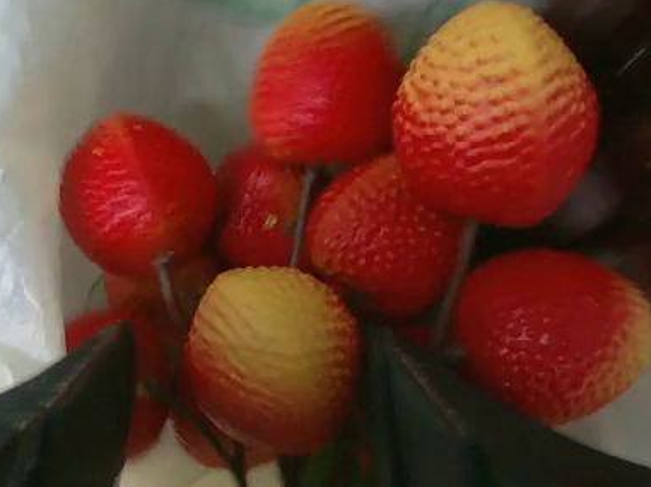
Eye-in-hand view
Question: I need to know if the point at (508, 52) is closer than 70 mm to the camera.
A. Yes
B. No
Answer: B

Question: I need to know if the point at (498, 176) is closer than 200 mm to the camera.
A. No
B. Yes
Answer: B

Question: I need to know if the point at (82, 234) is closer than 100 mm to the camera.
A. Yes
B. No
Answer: B

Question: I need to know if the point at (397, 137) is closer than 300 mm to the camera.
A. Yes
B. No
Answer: A

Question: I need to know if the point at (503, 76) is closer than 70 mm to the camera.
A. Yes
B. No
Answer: B

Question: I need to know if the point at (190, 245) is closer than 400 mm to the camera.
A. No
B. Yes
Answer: B

